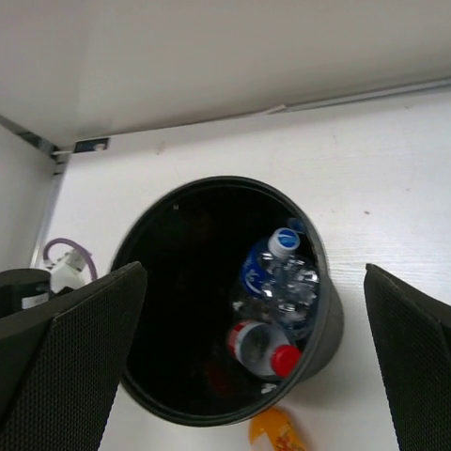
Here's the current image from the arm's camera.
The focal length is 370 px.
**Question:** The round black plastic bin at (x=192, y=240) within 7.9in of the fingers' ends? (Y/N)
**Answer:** N.

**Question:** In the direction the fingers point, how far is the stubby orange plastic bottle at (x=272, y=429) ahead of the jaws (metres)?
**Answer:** 0.020

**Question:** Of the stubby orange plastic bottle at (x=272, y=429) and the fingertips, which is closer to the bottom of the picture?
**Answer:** The stubby orange plastic bottle at (x=272, y=429).

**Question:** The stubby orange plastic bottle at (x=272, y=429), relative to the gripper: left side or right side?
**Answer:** right

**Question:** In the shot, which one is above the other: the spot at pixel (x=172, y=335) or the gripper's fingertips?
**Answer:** The gripper's fingertips.

